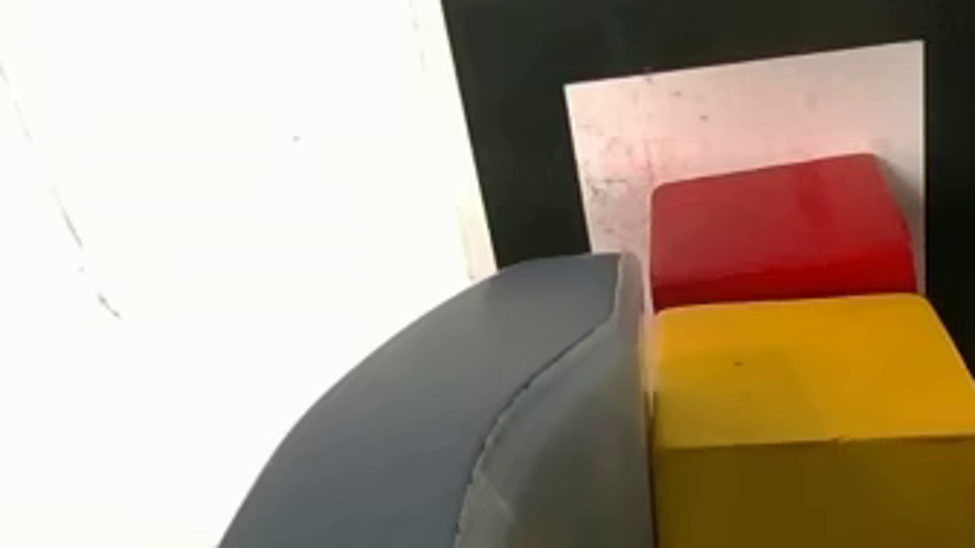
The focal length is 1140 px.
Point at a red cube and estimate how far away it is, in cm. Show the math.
Position in the image: (782, 227)
Edge pixels: (651, 238), (908, 222)
Size in pixels = sqrt((908 - 651)^2 + (238 - 222)^2) = 257 px
Actual size: about 4.0 cm
Depth = focal length * actual size / size in pixels = 1140 * 4.0 / 257 = 17.7 cm
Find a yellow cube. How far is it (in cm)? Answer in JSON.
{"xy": [816, 503], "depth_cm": 12.0}
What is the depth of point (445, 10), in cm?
18.9
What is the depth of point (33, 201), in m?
0.208
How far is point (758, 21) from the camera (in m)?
0.189
